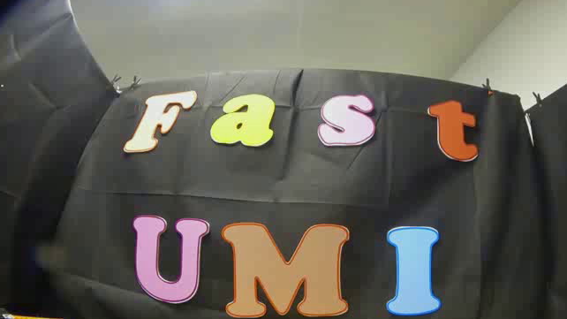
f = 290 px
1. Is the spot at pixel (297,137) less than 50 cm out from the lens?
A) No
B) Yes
A)
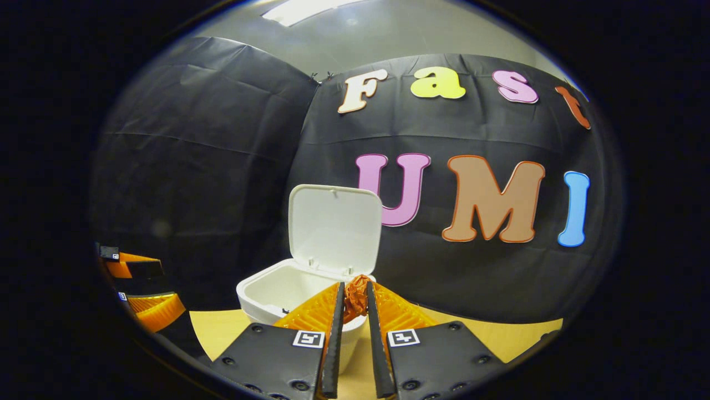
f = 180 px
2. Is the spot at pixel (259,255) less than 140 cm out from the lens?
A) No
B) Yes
B)
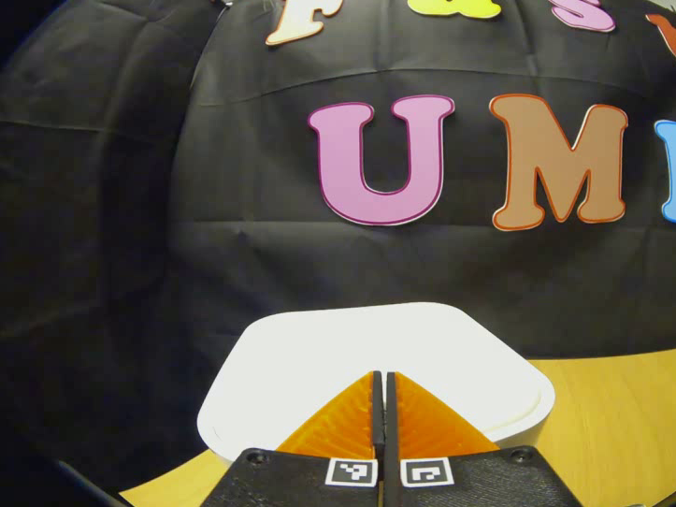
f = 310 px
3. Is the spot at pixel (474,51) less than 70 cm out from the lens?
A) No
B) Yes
B)
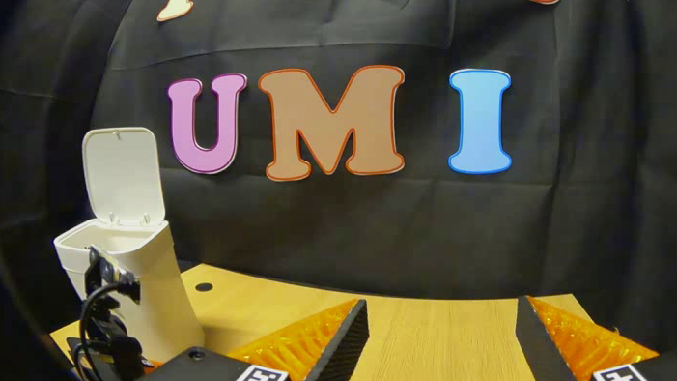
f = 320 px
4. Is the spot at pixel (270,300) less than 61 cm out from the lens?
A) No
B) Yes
A)
